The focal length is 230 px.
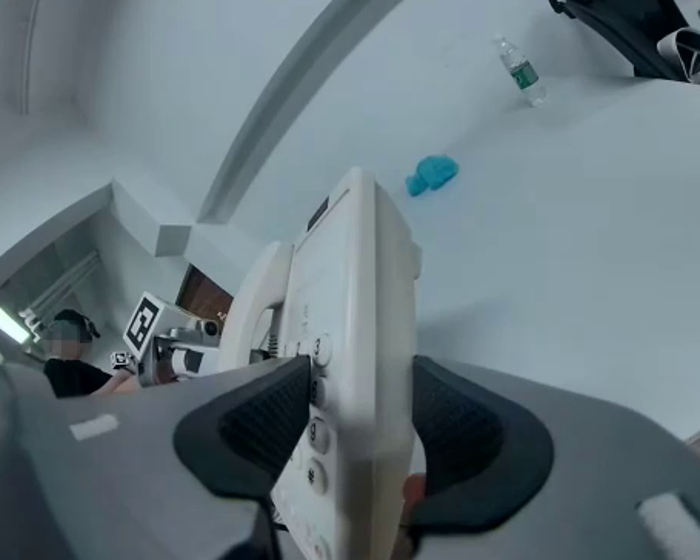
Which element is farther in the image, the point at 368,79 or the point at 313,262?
the point at 368,79

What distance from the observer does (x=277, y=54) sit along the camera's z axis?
66.2 centimetres

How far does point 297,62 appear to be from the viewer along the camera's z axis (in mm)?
750

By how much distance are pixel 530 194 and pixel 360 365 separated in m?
0.426

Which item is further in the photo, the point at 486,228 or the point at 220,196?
the point at 220,196

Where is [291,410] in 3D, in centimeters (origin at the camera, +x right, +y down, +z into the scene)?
(-2.4, 5.4, 9.1)

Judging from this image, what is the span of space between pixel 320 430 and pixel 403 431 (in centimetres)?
3.6

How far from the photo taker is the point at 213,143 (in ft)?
3.251

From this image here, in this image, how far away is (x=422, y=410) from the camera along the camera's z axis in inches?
3.54

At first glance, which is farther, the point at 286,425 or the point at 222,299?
the point at 222,299

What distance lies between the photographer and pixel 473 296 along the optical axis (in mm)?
318

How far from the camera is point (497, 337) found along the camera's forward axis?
25.0 centimetres

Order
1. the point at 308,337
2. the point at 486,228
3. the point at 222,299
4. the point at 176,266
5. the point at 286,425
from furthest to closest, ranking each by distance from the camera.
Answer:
the point at 222,299, the point at 176,266, the point at 486,228, the point at 308,337, the point at 286,425

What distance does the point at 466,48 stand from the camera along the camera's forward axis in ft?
1.938

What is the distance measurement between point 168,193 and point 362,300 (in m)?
1.805

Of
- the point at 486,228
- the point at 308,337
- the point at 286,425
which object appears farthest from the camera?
the point at 486,228

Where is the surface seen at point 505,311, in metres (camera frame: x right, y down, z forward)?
(0.194, 0.044, 0.260)

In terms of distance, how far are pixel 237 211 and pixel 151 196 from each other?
605 millimetres

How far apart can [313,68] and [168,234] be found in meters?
1.338

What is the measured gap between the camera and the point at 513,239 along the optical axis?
0.310 meters

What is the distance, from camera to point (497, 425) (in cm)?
4.9

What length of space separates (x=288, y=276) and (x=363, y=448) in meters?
0.108

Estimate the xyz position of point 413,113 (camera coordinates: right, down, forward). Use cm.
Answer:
(26.5, -70.7, 81.7)
